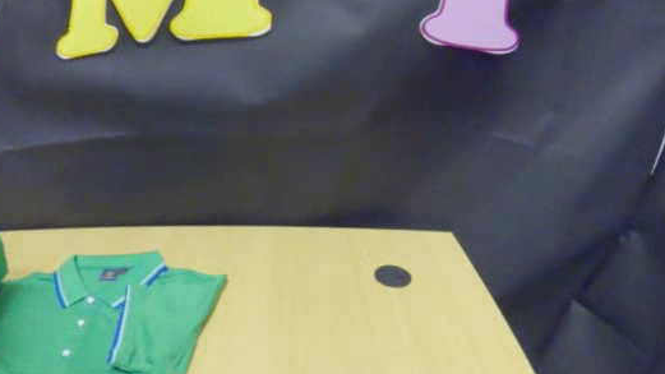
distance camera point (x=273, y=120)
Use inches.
Approximately 24.6 inches.
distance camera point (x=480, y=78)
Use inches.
Approximately 23.6 inches.
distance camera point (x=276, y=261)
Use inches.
Approximately 23.8 inches.
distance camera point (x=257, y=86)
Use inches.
Approximately 23.6 inches.
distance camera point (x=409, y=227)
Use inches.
Approximately 28.5 inches.
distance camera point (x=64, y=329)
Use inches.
Approximately 15.9 inches.
